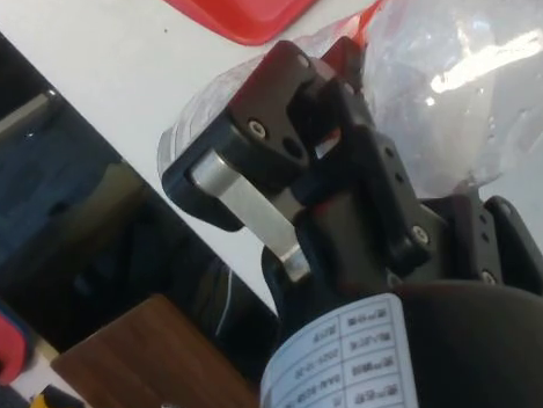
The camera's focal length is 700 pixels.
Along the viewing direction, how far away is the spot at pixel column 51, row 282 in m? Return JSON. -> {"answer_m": 1.75}
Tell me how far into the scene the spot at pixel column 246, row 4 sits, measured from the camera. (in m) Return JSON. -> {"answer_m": 0.52}
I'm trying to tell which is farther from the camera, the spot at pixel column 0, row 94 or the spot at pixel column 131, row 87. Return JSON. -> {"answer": "spot at pixel column 0, row 94"}
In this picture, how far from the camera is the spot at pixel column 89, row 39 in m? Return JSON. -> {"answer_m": 0.63}
